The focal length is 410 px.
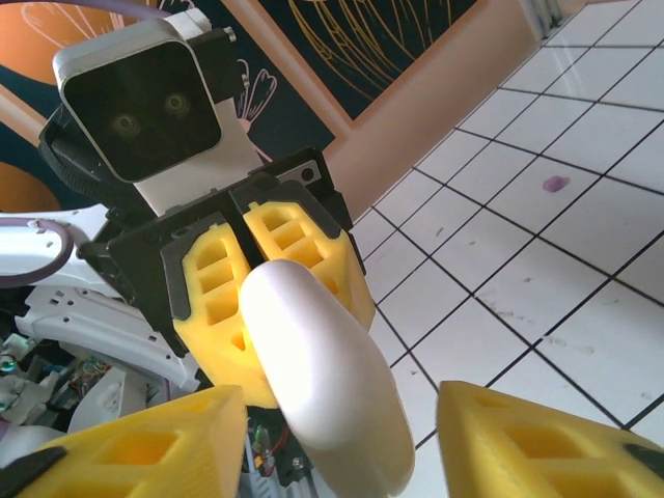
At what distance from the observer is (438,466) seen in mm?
385

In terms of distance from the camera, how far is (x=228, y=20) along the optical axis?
0.619 meters

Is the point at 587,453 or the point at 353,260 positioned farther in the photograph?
the point at 353,260

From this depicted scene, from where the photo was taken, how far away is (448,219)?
587 millimetres

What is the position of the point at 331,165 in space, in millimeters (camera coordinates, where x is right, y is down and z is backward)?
(0, -164, -764)

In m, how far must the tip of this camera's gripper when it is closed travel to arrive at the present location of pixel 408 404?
0.386

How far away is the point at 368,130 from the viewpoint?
0.759 metres

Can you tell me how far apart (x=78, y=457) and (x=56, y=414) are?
1432 mm

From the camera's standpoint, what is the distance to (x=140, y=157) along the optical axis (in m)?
0.142

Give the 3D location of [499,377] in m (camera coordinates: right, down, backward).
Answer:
(0.165, 0.122, -0.400)

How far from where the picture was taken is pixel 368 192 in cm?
80.5

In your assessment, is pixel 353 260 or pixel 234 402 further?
pixel 353 260

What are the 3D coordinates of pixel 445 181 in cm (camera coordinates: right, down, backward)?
(18.0, -11.4, -64.6)

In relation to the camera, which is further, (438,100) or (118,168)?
(438,100)

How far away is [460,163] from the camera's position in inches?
25.59

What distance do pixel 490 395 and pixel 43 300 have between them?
47.8 cm

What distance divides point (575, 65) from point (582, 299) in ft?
1.358

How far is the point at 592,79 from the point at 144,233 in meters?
0.647

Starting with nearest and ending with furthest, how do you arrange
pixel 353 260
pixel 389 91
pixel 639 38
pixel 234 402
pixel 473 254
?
pixel 234 402
pixel 353 260
pixel 473 254
pixel 639 38
pixel 389 91

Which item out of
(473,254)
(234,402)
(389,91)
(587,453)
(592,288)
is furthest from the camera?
(389,91)

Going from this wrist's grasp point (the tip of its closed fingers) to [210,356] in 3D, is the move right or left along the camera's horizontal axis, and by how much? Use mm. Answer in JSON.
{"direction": "left", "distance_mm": 36}

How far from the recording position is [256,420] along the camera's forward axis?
53.5cm

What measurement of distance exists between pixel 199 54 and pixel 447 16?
0.721m

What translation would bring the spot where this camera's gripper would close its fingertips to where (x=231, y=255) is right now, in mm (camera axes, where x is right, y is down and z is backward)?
(-35, -34, -43)

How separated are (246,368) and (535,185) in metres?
0.514

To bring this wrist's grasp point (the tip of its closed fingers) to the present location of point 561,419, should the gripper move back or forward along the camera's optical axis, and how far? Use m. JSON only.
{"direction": "back", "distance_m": 0.023}

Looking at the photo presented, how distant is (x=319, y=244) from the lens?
0.436 feet
